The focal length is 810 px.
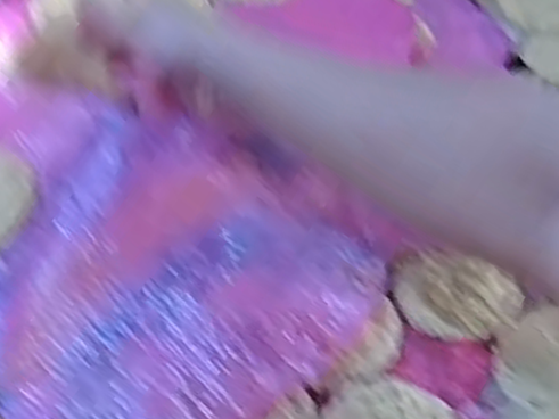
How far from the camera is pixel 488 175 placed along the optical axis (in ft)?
1.175

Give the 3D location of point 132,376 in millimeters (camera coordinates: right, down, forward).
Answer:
(-86, 99, 478)

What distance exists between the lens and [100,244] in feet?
1.683

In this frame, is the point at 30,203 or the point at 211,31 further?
the point at 30,203

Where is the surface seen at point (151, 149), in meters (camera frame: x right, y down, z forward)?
(-0.084, -0.039, 0.547)

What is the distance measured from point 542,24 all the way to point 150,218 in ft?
1.214

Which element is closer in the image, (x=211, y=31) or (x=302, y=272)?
(x=211, y=31)

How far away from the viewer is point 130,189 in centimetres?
53.2

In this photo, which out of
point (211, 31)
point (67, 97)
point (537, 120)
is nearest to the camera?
point (537, 120)

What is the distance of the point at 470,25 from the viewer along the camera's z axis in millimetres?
680

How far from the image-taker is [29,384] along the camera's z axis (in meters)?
0.485

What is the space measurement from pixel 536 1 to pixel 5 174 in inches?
17.89

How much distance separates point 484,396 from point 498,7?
14.74 inches

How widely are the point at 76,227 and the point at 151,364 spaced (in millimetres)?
108

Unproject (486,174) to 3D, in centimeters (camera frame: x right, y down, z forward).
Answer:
(9.2, -1.5, 35.9)

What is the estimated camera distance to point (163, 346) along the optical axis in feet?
1.602

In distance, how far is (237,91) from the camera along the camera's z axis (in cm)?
44.9

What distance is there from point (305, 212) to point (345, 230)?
29 mm

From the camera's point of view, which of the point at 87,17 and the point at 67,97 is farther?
the point at 67,97

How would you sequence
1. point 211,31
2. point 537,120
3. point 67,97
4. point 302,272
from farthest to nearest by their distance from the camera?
point 67,97 → point 302,272 → point 211,31 → point 537,120

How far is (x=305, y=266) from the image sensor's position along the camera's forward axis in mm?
516

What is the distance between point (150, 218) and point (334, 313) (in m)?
0.134

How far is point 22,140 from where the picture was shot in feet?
1.892
